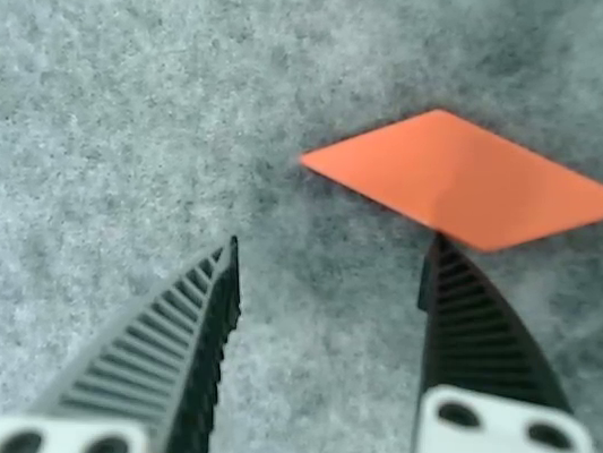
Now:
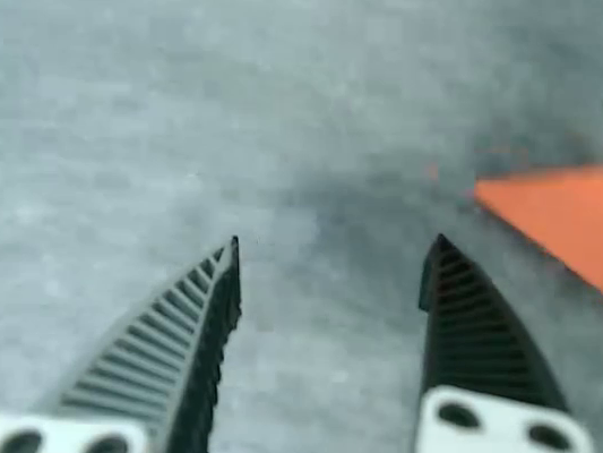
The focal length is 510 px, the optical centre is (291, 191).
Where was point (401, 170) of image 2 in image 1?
[244, 155]
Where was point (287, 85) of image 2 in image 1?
[108, 86]
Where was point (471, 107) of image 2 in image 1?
[300, 74]
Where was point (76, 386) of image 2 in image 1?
on the gripper
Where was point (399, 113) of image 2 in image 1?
[230, 95]
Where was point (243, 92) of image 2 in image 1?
[65, 102]
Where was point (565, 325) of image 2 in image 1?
hidden
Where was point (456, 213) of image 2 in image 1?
[309, 189]
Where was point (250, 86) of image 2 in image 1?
[70, 94]
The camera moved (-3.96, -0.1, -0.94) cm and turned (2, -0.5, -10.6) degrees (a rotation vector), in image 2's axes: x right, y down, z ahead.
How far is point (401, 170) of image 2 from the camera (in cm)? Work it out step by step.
Same point in image 1: (244, 155)
Lens distortion: small
Corrected for the turn = (244, 155) rotated by (-2, 0.5, 10.6) degrees = (254, 165)
Shift in x = 254 - 401 = -147 px
Pixels from centre = 254 - 291 = -37 px
Depth = (focal length * move right - pixels from centre * move ahead) / shift = (510 * (-3.96) - (-37) * (-0.94)) / (-147) = (-2019.6 - 34.78) / (-147) = -2054.38 / (-147) = 14.0 cm
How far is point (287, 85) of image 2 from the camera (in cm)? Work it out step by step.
Same point in image 1: (108, 86)
Lens distortion: small
Corrected for the turn = (108, 86) rotated by (-2, 0.5, 10.6) degrees = (135, 74)
Shift in x = 135 - 287 = -152 px
Pixels from centre = 135 - 291 = -156 px
Depth = (focal length * move right - pixels from centre * move ahead) / shift = (510 * (-3.96) - (-156) * (-0.94)) / (-152) = (-2019.6 - 146.64) / (-152) = -2166.24 / (-152) = 14.3 cm
